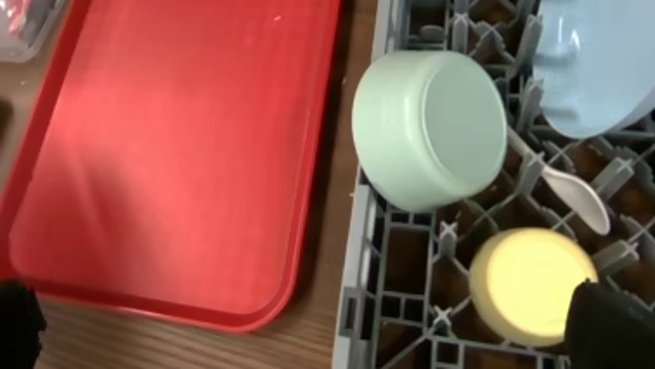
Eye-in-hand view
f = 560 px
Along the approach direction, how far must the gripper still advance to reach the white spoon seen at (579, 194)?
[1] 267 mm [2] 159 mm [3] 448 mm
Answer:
[1]
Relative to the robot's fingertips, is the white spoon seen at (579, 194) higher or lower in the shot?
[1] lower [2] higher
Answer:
[2]
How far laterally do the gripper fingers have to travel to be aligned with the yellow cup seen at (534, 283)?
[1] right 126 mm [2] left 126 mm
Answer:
[1]
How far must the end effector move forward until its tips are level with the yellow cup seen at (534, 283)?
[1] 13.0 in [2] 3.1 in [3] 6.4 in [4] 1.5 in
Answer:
[3]
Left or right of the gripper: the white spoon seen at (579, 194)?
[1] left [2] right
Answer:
[2]
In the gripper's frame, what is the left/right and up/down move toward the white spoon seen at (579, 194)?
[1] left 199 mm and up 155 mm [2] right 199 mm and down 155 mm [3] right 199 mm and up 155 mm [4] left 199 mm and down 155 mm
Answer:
[2]
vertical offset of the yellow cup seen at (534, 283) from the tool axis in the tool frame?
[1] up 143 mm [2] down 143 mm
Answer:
[2]
